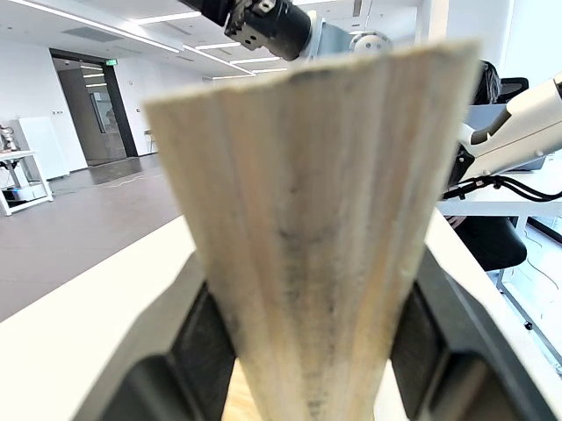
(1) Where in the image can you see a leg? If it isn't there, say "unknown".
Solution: x=326, y=219
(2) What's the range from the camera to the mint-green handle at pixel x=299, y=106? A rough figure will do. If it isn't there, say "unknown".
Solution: unknown
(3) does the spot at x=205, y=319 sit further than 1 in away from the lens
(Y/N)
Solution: Y
